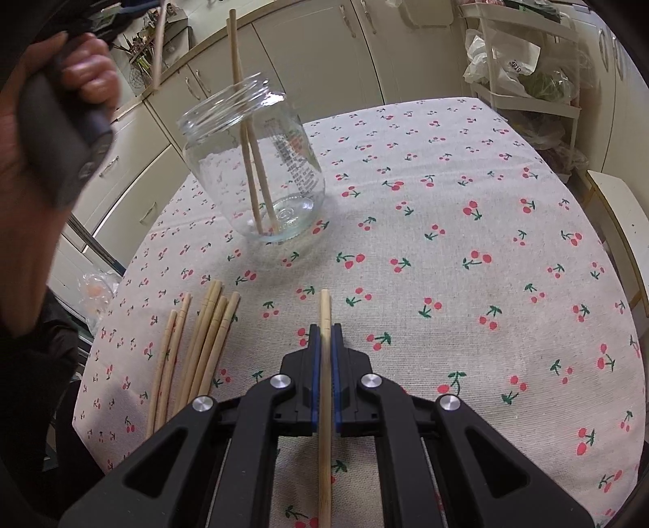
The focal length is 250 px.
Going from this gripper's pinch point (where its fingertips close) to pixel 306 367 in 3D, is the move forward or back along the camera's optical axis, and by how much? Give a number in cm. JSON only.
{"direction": "back", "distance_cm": 4.1}

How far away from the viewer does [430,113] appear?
0.247m

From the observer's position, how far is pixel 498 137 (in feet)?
0.600

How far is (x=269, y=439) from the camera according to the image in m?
0.053

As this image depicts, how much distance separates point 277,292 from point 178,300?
10.5 centimetres

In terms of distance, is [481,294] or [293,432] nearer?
[293,432]

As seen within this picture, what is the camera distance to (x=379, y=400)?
0.069 meters

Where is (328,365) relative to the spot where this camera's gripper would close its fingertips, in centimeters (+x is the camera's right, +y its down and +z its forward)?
(0.0, 1.1, -0.9)

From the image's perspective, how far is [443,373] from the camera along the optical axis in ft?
0.325

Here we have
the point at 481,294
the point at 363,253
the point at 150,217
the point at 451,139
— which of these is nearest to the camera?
the point at 481,294

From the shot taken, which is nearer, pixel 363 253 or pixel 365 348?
pixel 365 348

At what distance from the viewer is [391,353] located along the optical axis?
115 millimetres

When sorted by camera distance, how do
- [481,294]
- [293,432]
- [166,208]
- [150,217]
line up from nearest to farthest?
1. [293,432]
2. [481,294]
3. [166,208]
4. [150,217]

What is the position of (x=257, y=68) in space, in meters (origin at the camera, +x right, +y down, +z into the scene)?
(-0.275, -0.814, 0.723)

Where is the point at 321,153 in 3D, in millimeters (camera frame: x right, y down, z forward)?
(-5, -136, 264)

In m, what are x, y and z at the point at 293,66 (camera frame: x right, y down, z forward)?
(-0.124, -0.785, 0.705)

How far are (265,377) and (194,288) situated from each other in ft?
0.377

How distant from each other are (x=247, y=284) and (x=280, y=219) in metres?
0.053

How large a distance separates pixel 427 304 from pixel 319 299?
6.2cm

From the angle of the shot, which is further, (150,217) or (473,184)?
(150,217)

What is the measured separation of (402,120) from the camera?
10.03 inches

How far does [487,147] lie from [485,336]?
0.186 m

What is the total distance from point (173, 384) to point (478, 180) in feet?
0.914

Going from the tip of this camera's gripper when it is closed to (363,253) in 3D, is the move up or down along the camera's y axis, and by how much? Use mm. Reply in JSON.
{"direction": "up", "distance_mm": 48}

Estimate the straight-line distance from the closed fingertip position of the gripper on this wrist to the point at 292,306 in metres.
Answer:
0.036

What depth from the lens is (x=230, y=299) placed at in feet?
0.556

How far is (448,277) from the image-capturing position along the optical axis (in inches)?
5.03
